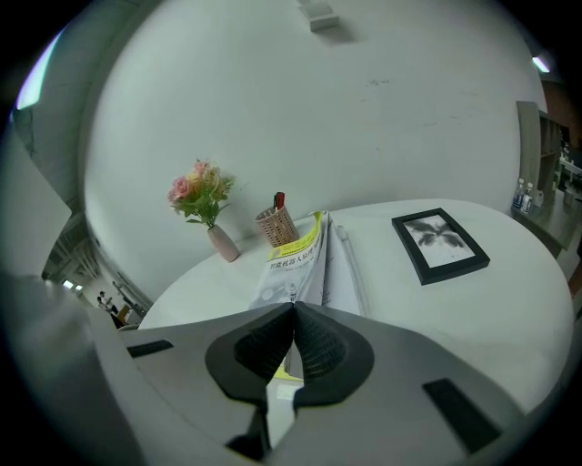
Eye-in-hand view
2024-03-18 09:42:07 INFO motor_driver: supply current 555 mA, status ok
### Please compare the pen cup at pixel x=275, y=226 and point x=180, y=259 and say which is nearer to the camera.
the pen cup at pixel x=275, y=226

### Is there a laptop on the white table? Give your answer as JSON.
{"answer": "no"}

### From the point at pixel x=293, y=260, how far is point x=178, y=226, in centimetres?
roughly 64.6 centimeters

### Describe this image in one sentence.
A fisheye view past a dark gripper shows a white table against a pale wall, with a vase of flowers, a woven-looking holder, some books or magazines and a framed picture on it.

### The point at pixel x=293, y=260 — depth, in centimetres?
roughly 27.9 centimeters

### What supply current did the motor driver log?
The motor driver logged a supply current of 555 mA.

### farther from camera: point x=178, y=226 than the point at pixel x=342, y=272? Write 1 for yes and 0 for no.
1

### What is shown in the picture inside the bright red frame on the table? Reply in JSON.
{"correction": "The frame is black, not red", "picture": "a dark palm-like plant on a pale background"}

